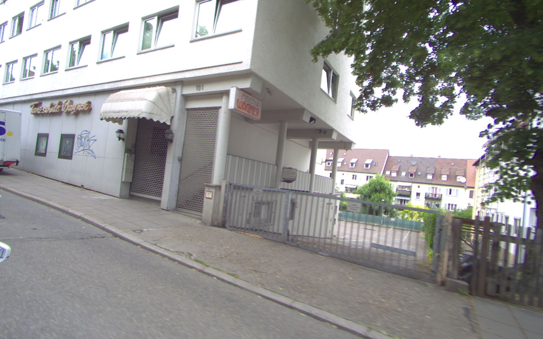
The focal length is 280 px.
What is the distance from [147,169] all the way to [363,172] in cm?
6003

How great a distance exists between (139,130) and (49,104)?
695 centimetres

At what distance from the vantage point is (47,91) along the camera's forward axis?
13827mm

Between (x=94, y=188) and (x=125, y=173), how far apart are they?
6.58ft

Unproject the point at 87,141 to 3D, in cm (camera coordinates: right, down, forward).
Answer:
(-768, -144, 1158)

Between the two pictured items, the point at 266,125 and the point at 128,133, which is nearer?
the point at 128,133

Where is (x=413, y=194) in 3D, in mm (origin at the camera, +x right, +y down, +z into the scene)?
(30088, 3558, 59849)

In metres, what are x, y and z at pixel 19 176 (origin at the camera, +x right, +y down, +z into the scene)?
(-11.63, 0.00, 12.80)

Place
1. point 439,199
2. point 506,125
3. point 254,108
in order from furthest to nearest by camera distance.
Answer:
point 439,199
point 254,108
point 506,125

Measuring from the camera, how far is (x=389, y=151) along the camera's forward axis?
67.6 m

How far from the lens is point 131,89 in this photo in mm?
10231

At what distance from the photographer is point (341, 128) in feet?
46.1

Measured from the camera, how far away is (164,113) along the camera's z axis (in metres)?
8.61

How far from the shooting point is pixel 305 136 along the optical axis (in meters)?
14.0

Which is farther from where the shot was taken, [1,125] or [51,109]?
[51,109]

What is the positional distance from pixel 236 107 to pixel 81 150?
27.3 ft

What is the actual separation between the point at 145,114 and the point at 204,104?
1.71 metres

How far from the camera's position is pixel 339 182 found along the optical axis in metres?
68.2

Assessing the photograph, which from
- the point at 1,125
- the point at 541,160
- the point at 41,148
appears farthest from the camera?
the point at 41,148

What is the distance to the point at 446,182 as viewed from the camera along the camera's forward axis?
187 ft

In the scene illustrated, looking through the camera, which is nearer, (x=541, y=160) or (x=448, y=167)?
(x=541, y=160)

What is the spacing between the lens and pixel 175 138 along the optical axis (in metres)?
8.84

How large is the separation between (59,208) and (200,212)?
11.8 feet
